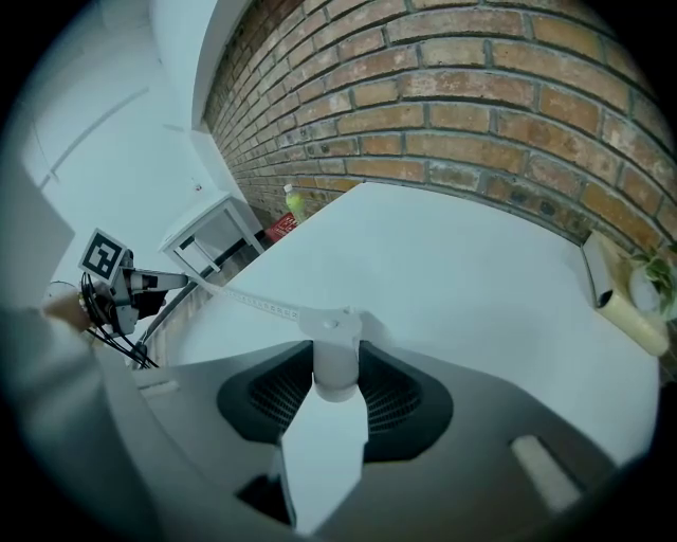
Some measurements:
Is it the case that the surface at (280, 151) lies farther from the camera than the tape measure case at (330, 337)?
yes
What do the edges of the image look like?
Dark, with a rounded fisheye border
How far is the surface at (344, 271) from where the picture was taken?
From where the picture was taken, the surface at (344, 271) is about 22.1 centimetres away.
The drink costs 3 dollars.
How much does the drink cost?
The drink costs 3 dollars.
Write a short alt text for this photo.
Gripper over a white table by a brick wall
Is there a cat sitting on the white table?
No, there isn't.
